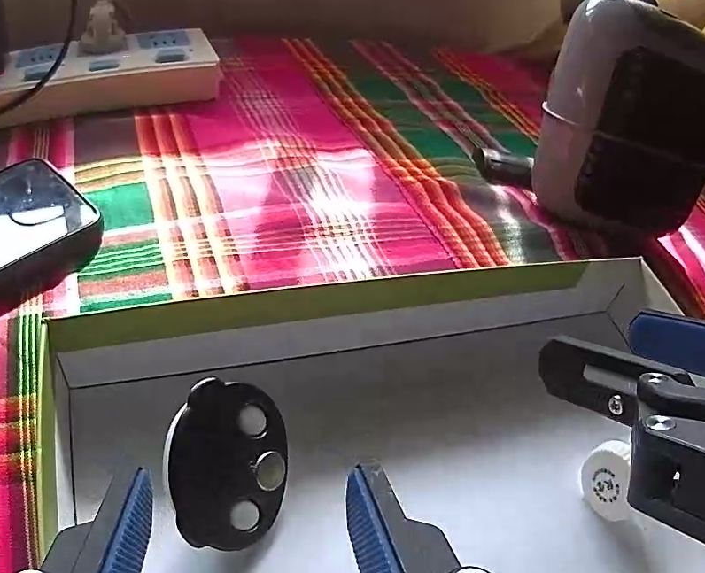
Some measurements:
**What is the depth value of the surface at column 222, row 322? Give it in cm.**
Around 16.5 cm.

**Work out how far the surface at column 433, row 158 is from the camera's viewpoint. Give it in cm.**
Around 32.1 cm.

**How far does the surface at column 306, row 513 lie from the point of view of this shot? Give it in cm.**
Around 15.0 cm.

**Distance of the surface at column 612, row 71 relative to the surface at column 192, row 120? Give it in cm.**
Around 23.1 cm.

